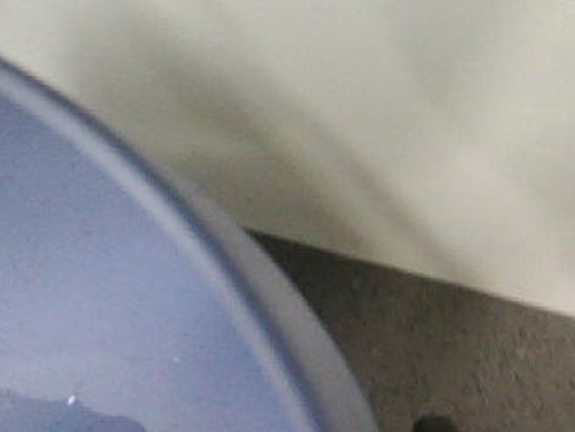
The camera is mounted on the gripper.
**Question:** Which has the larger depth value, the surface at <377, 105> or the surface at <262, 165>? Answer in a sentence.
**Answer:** Ranking the surface at <377, 105> and the surface at <262, 165> by depth, the farther comes out as the surface at <262, 165>.

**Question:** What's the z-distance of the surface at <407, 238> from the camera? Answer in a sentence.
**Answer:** From the viewpoint of this photo, the surface at <407, 238> is 14.4 inches away.

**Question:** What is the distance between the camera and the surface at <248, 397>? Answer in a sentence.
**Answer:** Seen from the camera, the surface at <248, 397> lies at a depth of 5.5 inches.

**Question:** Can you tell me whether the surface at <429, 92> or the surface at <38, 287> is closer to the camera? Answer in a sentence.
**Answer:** Measured from the camera, the closer of the surface at <429, 92> and the surface at <38, 287> is the surface at <38, 287>.

